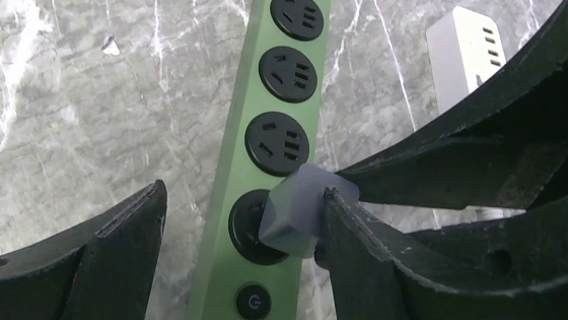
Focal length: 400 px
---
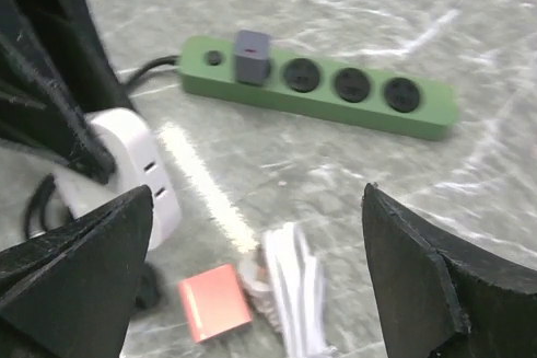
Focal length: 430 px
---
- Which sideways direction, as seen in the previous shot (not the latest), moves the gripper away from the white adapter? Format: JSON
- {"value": "left"}
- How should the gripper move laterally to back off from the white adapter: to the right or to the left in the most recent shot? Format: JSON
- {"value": "right"}
